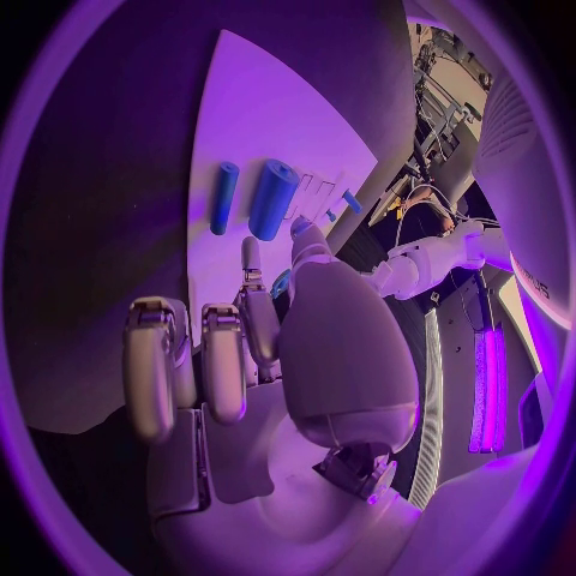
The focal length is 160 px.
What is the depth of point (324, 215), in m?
0.29
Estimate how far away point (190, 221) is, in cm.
11.5
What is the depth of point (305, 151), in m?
0.15
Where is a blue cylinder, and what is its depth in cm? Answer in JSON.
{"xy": [279, 183], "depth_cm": 11.9}
